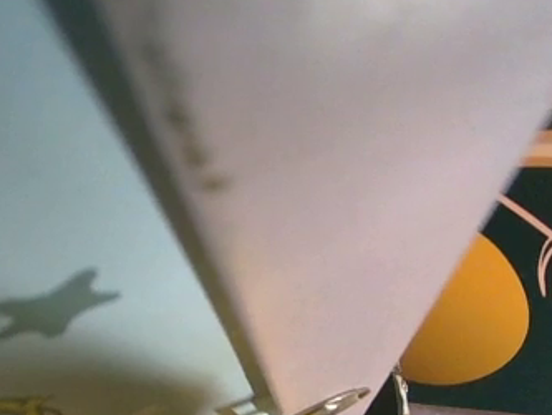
Along the viewing direction, how far away is point <484, 390>? about 26 inches
what is distance of point <506, 327> to the camera about 27 inches
i need the depth for point <551, 251> about 28 inches
What is the Euclidean distance between point <436, 354> and point <551, 251>? about 6 inches
Report the depth value at point <544, 231>. about 29 inches
What's the depth of point <456, 341> in this frame? about 27 inches
How far is point <546, 409> from where the picture was taken? about 26 inches
